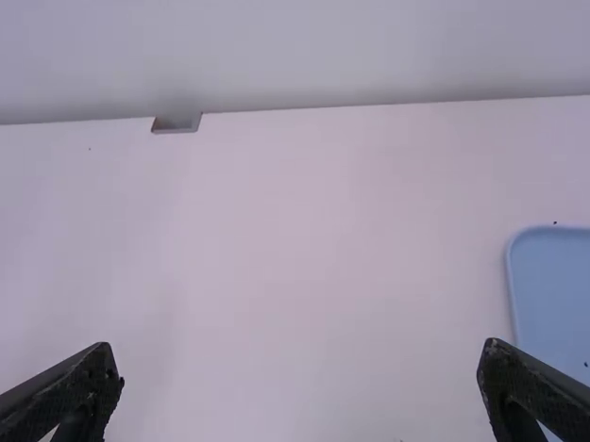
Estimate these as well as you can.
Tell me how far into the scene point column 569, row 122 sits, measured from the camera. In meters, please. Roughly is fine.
0.39m.

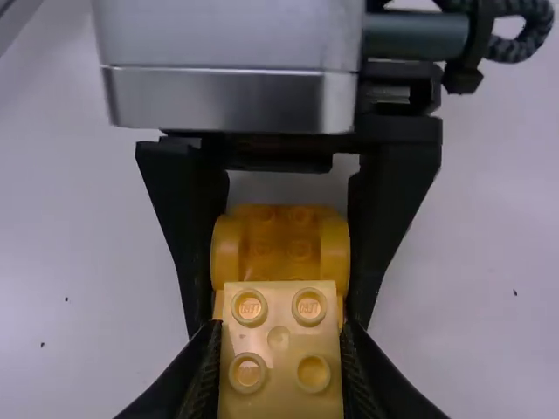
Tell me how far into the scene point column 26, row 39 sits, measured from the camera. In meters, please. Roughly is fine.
0.26m.

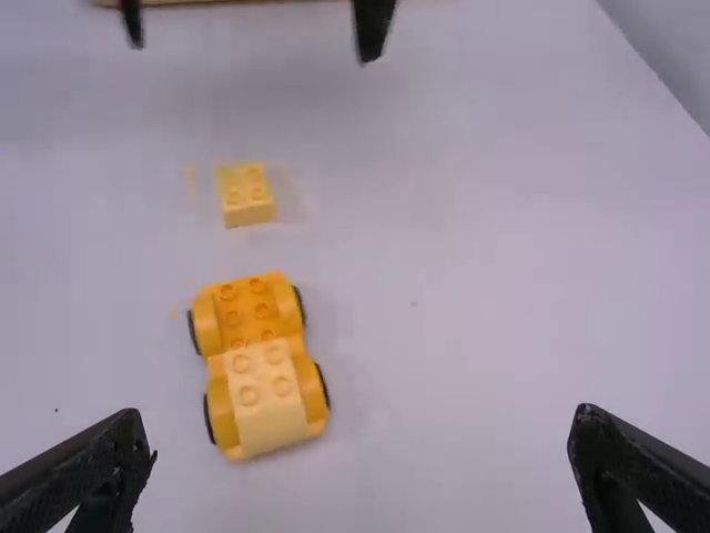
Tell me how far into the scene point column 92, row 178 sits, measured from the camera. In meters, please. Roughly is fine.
0.29m.

